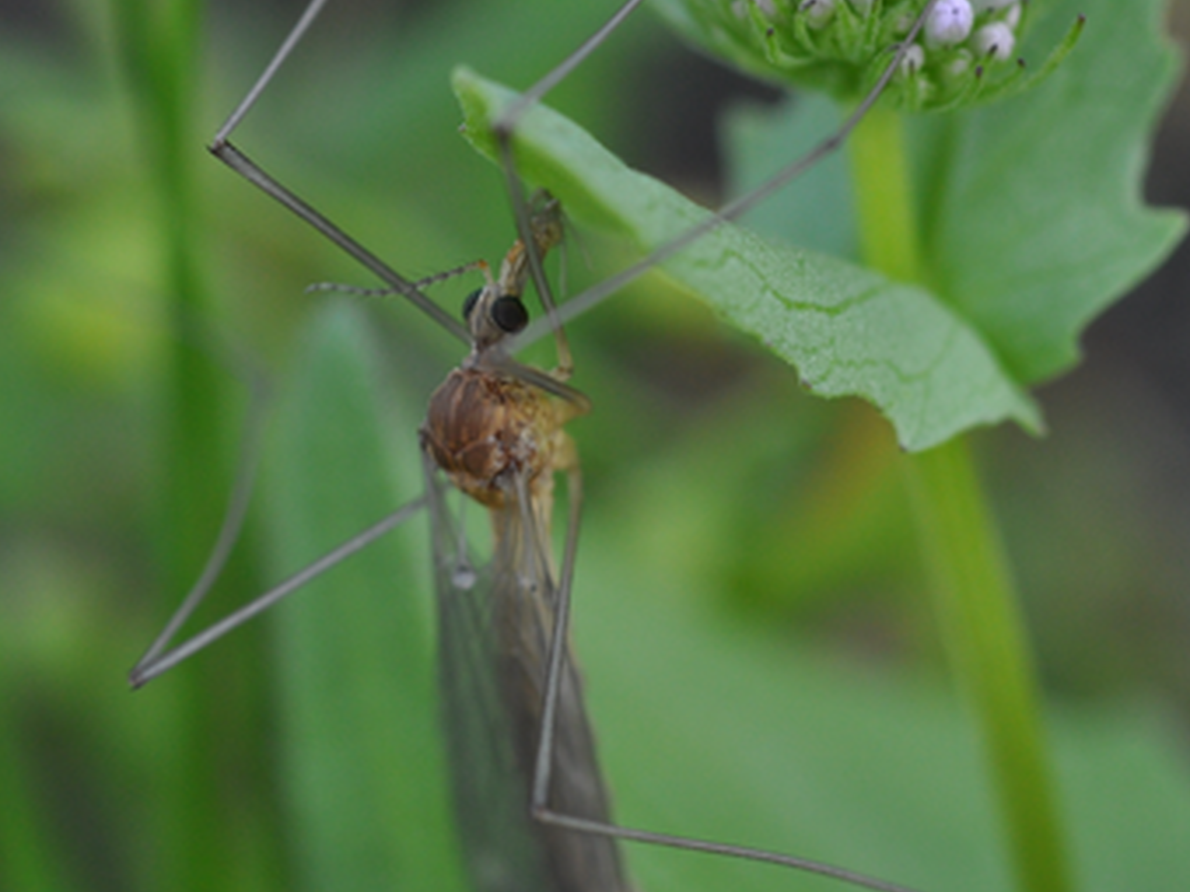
depth of the green leaf seen at <771, 288>
Use a full sentence.
Seen from the camera, the green leaf seen at <771, 288> lies at a depth of 0.06 m.
So how far away from us is the flower stalk seen at <988, 638> in this picture? Use a full sentence.
The depth at the flower stalk seen at <988, 638> is 0.07 m.
